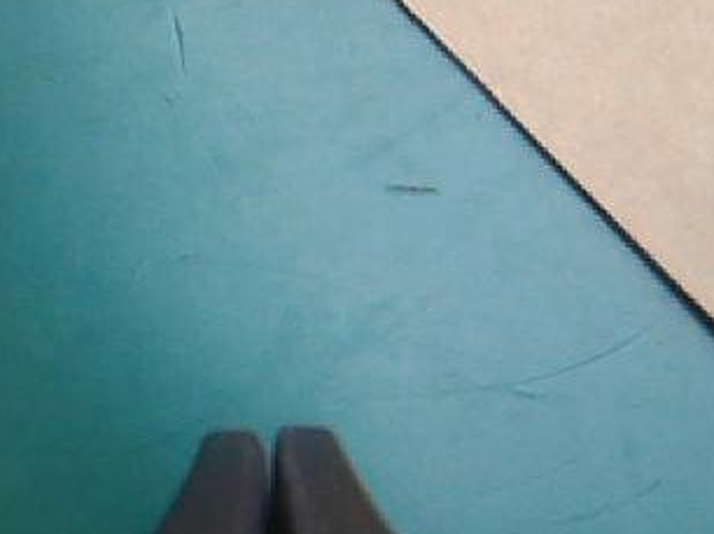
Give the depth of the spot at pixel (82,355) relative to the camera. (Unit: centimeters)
19.7 centimeters, roughly.
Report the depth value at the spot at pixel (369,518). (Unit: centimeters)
I'd estimate 9.8 centimeters.
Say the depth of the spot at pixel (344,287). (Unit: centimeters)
Roughly 20.3 centimeters.
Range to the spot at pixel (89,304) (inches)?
Roughly 7.8 inches from the viewpoint.
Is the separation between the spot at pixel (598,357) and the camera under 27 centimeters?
yes
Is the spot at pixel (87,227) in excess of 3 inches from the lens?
yes
